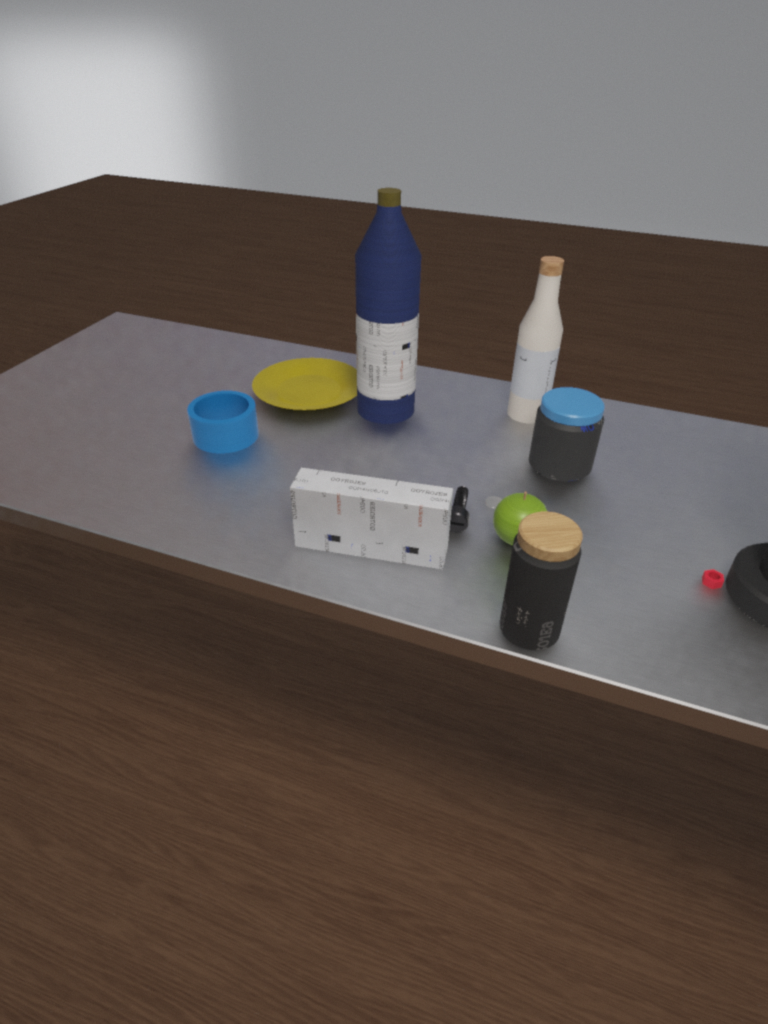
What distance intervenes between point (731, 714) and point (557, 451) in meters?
0.37

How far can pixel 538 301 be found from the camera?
0.90 metres

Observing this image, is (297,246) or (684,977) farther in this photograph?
(297,246)

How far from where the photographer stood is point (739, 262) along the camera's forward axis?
418.3cm

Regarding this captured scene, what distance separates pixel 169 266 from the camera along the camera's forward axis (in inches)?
157.21

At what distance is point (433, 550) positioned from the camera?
725 mm

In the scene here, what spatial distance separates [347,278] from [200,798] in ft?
10.40

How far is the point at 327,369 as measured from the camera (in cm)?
110.5

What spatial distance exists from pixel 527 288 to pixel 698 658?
3467 mm

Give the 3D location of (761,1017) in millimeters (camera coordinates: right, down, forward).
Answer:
(622, 832, 1091)

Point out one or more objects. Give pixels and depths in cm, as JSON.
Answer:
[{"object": "box", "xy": [371, 517], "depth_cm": 71.6}]

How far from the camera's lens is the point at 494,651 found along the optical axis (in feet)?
2.15

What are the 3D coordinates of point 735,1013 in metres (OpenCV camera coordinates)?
(0.581, 0.829, 1.095)

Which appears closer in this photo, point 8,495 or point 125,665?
point 8,495

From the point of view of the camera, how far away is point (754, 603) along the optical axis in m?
0.67

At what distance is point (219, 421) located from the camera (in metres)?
0.89

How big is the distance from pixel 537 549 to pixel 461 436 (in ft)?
1.36
